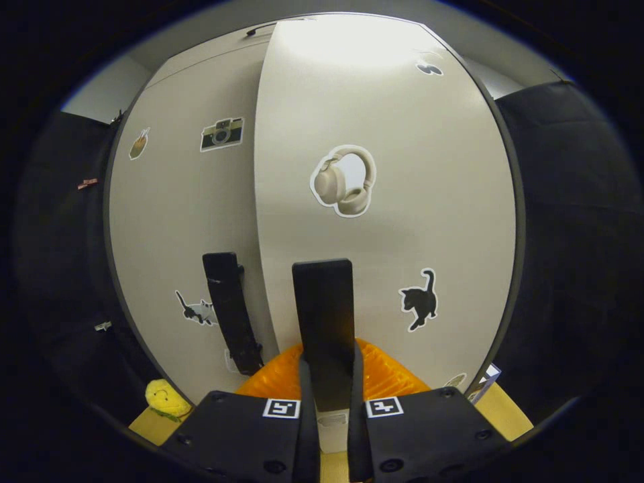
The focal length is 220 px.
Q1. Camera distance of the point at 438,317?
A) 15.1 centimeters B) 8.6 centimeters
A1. A) 15.1 centimeters

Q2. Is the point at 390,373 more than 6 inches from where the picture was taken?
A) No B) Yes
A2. A) No

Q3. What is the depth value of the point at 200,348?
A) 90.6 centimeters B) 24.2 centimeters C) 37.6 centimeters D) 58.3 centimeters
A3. B) 24.2 centimeters

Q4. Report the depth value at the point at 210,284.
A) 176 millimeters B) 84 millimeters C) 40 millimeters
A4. A) 176 millimeters

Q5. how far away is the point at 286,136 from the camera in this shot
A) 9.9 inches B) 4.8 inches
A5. B) 4.8 inches

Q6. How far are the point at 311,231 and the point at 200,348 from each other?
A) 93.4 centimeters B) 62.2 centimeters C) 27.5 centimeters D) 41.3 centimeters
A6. C) 27.5 centimeters

